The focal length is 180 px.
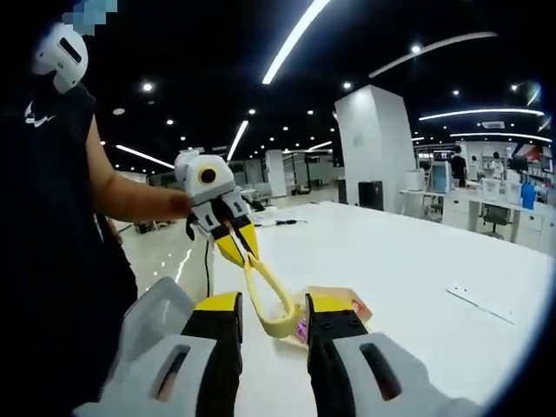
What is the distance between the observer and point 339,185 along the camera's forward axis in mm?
3646

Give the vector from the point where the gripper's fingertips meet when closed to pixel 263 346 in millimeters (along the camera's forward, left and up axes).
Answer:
(176, 33, -218)

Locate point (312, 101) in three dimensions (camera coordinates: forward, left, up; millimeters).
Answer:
(3386, -821, 2417)

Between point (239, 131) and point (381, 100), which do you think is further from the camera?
point (239, 131)

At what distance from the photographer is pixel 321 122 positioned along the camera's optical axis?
4623 mm

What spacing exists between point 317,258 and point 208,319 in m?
0.656

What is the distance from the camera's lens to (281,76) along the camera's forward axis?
244.6 centimetres

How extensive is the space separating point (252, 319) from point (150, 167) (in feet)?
24.320

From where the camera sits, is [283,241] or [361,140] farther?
[361,140]

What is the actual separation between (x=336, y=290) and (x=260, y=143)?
6.110 metres

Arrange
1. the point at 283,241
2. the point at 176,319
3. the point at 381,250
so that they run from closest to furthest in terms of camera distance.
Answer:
1. the point at 176,319
2. the point at 381,250
3. the point at 283,241

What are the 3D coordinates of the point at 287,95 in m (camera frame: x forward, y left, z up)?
(3.135, -0.255, 2.340)

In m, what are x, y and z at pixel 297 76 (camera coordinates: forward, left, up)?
(2.449, -0.389, 2.286)

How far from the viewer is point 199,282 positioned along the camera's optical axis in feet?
7.132

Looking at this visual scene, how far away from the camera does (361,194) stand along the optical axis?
264.7cm

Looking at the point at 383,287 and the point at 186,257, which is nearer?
the point at 383,287

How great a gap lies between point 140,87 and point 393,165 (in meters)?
4.223

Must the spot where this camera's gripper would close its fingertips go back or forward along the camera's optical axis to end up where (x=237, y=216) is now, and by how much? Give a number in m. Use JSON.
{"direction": "forward", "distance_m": 0.124}

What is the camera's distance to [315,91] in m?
2.959

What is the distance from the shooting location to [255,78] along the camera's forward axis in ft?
8.002

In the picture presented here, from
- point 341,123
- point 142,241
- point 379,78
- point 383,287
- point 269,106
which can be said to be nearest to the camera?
point 383,287

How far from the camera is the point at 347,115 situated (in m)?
2.832

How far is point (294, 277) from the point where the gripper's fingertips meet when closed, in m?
0.472

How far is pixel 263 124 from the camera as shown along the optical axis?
15.165 ft

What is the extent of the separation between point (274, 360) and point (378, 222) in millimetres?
987

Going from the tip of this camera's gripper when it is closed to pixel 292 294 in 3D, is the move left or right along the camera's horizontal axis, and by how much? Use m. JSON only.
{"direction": "right", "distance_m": 0.039}

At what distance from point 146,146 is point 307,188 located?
5274 millimetres
